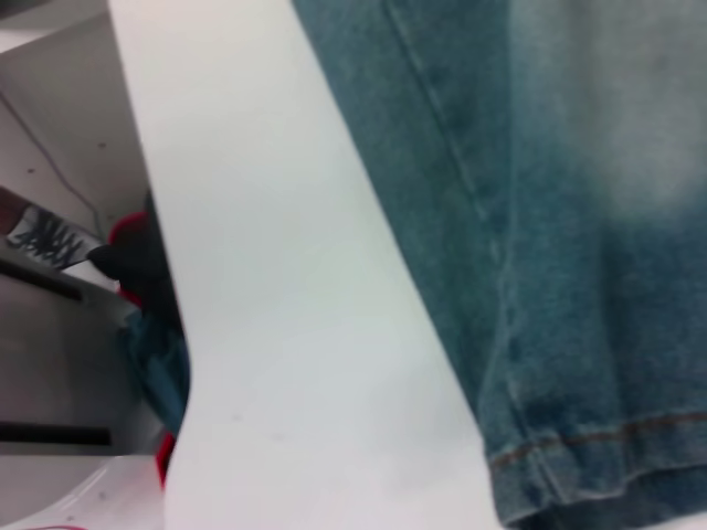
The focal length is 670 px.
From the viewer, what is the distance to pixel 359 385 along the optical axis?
240mm

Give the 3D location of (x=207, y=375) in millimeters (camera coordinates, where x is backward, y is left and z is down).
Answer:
(-256, 59, 42)

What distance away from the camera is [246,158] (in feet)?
0.908

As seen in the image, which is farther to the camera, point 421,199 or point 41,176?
point 41,176

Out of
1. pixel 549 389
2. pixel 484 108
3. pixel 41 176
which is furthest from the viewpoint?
pixel 41 176

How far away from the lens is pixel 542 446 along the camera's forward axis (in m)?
0.203

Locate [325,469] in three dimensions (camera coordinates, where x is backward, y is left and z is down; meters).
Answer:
(-0.235, 0.012, 0.071)

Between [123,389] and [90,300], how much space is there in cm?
9.9

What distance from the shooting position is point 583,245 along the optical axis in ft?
0.730

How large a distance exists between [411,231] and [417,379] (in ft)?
0.177

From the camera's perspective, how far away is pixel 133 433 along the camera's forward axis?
682 millimetres

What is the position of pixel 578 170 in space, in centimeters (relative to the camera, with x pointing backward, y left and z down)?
(-22.9, -7.4, -3.3)

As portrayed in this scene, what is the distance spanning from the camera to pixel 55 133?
0.749 metres

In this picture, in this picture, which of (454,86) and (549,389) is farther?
(454,86)

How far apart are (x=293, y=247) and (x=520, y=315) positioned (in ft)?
0.301

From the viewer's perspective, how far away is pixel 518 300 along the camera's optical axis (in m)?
0.222

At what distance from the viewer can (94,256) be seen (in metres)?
0.738

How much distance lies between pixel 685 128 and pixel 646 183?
0.079ft

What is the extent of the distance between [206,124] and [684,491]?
0.224m

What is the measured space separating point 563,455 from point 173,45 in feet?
0.771

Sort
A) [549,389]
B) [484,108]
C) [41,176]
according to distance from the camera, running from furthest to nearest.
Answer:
[41,176], [484,108], [549,389]

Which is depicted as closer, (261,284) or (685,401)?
(685,401)

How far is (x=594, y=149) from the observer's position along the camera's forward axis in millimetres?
232
